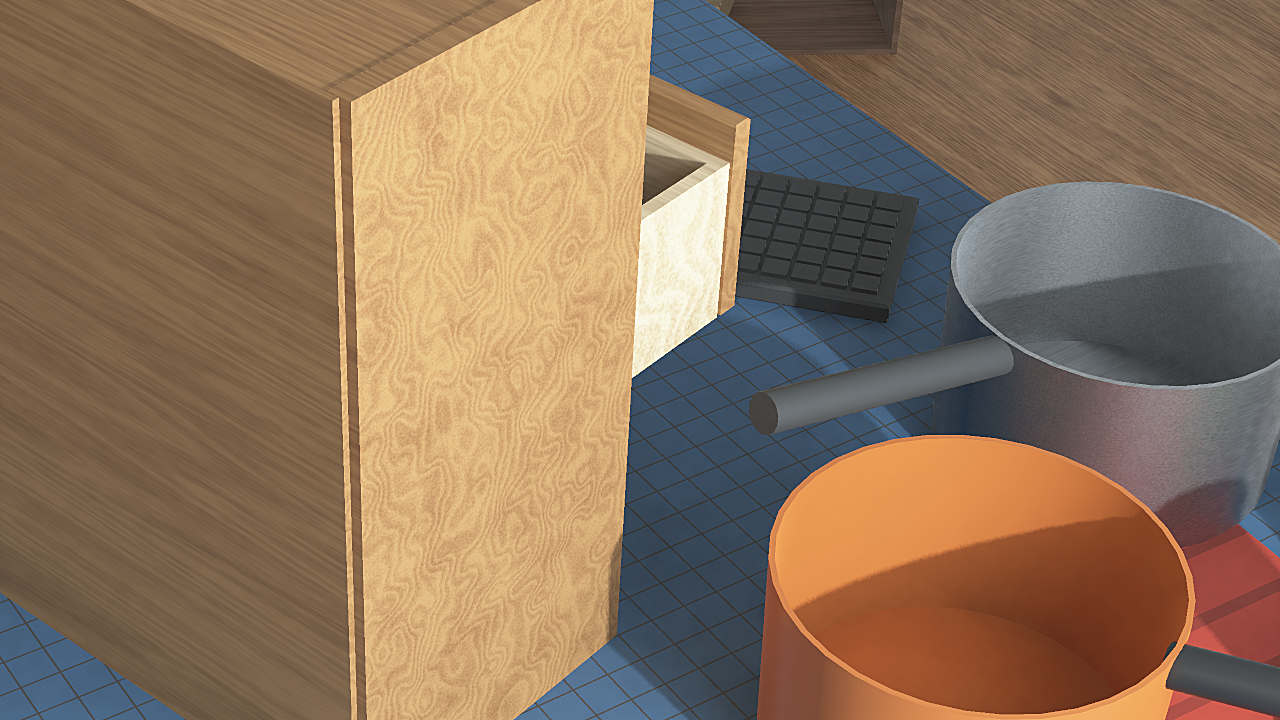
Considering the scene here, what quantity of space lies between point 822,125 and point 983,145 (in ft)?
4.633

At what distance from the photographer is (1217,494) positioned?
4.335ft

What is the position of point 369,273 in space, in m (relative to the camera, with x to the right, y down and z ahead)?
(-0.107, -0.034, 0.957)

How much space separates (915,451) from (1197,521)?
7.98 inches

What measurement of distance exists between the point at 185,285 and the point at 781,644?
321mm

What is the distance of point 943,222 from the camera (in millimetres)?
1591

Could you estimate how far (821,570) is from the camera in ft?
4.053

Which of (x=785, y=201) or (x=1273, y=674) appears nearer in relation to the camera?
(x=1273, y=674)

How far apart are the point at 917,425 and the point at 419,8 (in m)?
0.545

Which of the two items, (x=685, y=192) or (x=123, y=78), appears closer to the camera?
(x=123, y=78)

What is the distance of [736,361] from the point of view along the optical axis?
4.782 ft

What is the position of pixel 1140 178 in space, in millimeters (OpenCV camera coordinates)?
(620, -225, 3012)

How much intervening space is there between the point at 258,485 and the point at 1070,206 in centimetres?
57.5

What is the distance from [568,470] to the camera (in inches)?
45.26

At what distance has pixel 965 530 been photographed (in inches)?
49.30

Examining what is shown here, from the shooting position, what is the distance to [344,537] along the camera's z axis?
103.3 centimetres

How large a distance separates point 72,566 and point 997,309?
56.8 cm

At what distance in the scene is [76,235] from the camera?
1.060m

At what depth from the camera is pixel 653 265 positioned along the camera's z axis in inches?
46.29

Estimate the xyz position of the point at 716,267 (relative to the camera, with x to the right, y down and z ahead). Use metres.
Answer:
(0.039, -0.047, 1.228)

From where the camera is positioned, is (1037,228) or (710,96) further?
(710,96)

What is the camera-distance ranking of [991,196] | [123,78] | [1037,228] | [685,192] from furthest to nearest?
1. [991,196]
2. [1037,228]
3. [685,192]
4. [123,78]

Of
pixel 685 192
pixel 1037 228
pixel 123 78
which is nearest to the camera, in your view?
pixel 123 78
